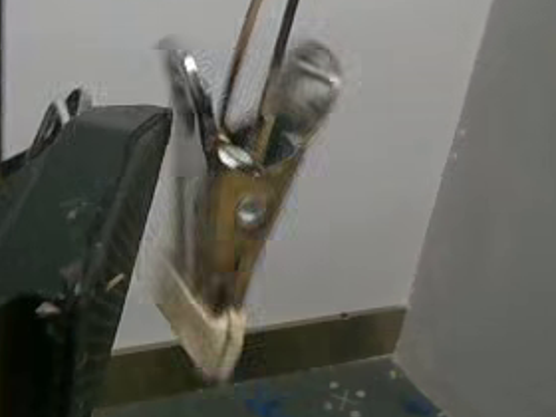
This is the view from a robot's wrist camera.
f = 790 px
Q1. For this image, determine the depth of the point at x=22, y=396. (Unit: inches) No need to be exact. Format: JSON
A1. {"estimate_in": 3}

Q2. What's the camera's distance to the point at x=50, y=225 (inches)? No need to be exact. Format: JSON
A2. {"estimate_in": 3}

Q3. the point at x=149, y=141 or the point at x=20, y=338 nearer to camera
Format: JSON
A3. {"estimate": "point at x=20, y=338"}

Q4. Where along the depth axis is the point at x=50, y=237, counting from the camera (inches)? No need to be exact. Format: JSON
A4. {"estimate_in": 3}

